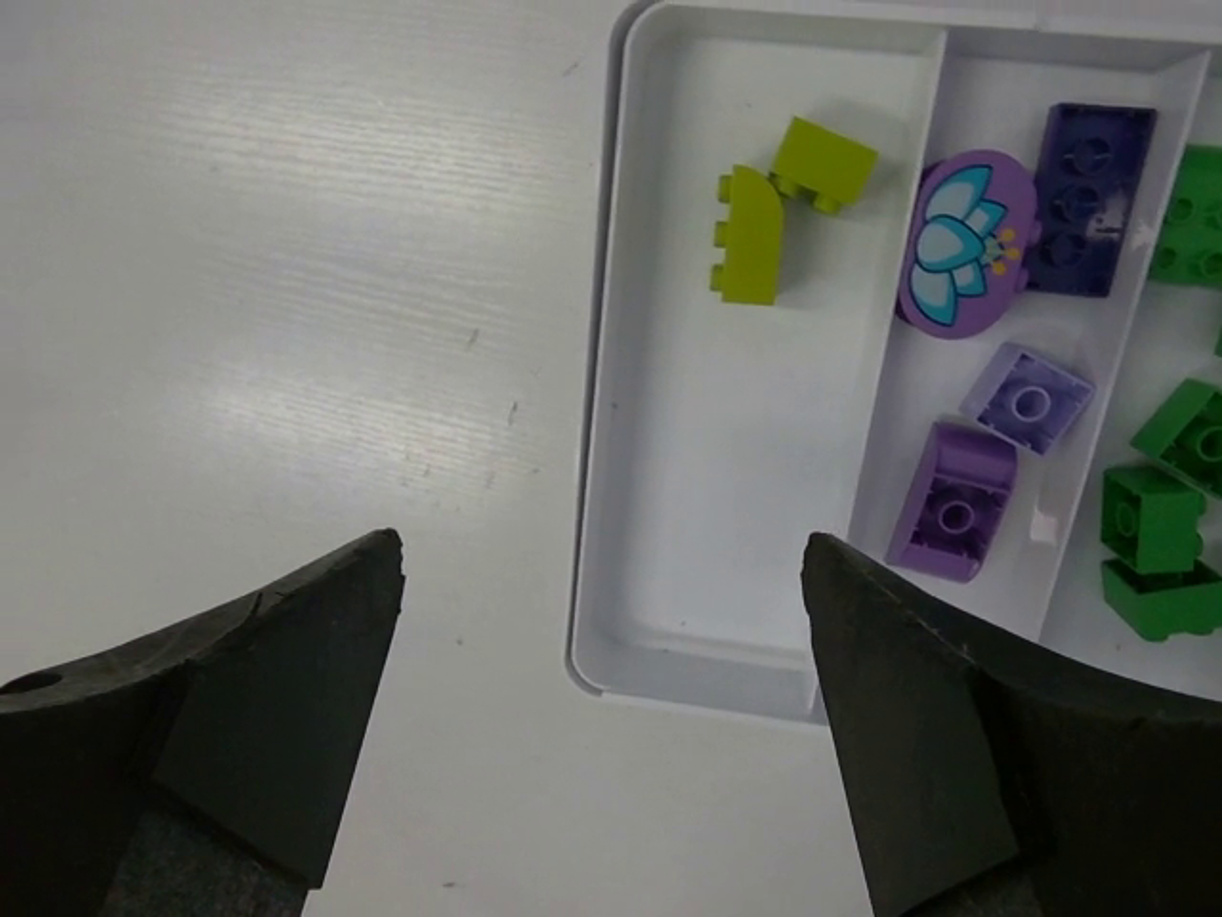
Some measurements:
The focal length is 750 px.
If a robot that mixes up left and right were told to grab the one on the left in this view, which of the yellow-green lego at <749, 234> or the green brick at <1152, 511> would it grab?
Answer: the green brick
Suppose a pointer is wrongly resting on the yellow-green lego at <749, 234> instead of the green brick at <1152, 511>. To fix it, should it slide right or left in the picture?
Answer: right
